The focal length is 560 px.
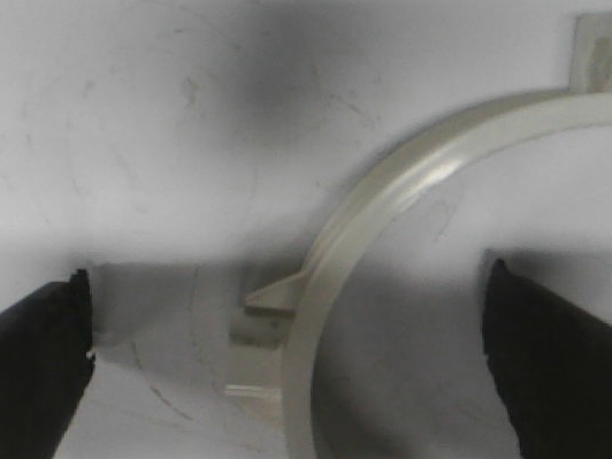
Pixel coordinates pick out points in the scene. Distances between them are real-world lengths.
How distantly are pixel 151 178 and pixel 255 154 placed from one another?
24 millimetres

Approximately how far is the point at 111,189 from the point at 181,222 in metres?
0.02

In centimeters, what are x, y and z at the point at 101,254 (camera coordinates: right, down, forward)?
(-4.6, 0.6, 12.6)

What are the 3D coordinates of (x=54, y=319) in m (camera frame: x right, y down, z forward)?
(-0.041, 0.015, 0.093)

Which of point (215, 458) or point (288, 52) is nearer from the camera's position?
point (288, 52)

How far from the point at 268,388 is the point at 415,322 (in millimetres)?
37

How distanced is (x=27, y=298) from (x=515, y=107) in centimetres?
9.3

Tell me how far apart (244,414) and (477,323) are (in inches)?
2.28

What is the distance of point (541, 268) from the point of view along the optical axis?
5.12 inches

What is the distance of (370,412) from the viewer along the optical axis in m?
0.14

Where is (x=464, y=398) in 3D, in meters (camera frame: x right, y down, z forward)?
(0.036, 0.039, 0.136)

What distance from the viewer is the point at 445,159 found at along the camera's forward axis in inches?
4.22

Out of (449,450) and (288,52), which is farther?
(449,450)

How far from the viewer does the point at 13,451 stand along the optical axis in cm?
7.9

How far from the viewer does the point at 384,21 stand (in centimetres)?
11.7

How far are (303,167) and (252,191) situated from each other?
0.01 metres

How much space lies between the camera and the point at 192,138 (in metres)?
0.12

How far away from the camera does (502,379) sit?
105mm

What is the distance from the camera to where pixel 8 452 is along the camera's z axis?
78mm

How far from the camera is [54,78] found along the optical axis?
0.12 meters

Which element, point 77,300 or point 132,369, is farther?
point 132,369
